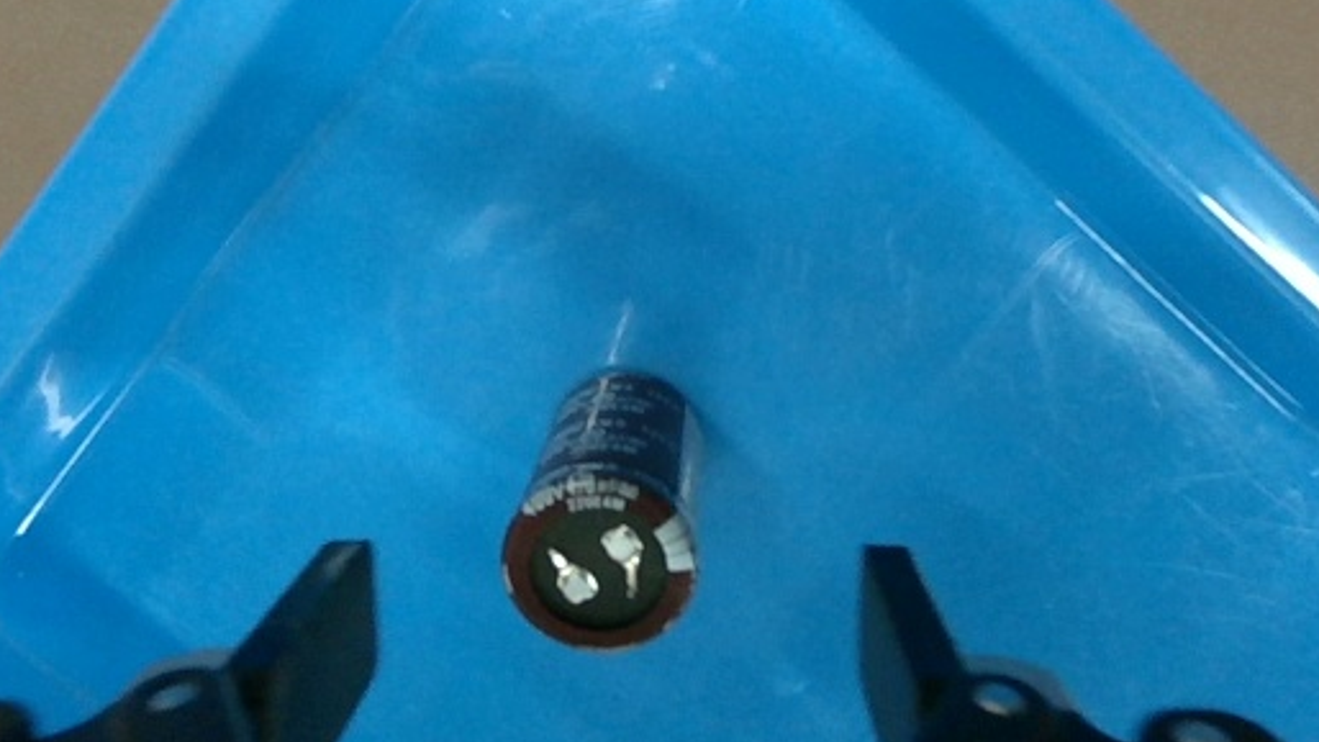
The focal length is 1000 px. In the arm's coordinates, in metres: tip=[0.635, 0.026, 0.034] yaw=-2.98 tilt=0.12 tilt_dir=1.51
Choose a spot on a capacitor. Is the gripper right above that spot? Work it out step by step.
Capacitor: at (612, 499)
Going straight down, the gripper lands at: (615, 615)
Offset right in the image ≈ 0.001 m
Offset up in the image ≈ 0.025 m
Image right, in the arm's axes = (cos(yaw), sin(yaw)) = (cos(-2.98), sin(-2.98)) = (-0.987, -0.161)
Image up, in the arm's axes = (-sin(yaw), cos(yaw)) = (0.161, -0.987)
Move = offset right · image right + offset up · image up = 0.001 · (-0.987, -0.161) + 0.025 · (0.161, -0.987) = (0.003, -0.025) m
New position = tip + move = (0.635, 0.026) + (0.003, -0.025) = (0.638, 0.001) m
Distance to move = √(0.003² + (-0.025)²) = 0.025 m
Lined up (within 0.02 m)? 0.025 ≥ 0.02, so no
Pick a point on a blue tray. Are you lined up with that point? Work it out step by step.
Blue tray: at (232, 127)
Going straight down, the gripper lands at: (615, 615)
Offset right in the image ≈ -0.065 m
Offset up in the image ≈ 0.080 m
Image right, in the arm's axes = (cos(yaw), sin(yaw)) = (cos(-2.98), sin(-2.98)) = (-0.987, -0.161)
Image up, in the arm's axes = (-sin(yaw), cos(yaw)) = (0.161, -0.987)
Move = offset right · image right + offset up · image up = -0.065 · (-0.987, -0.161) + 0.080 · (0.161, -0.987) = (0.077, -0.068) m
New position = tip + move = (0.635, 0.026) + (0.077, -0.068) = (0.712, -0.042) m
Distance to move = √(0.077² + (-0.068)²) = 0.103 m
Lined up (within 0.02 m)? 0.103 ≥ 0.02, so no
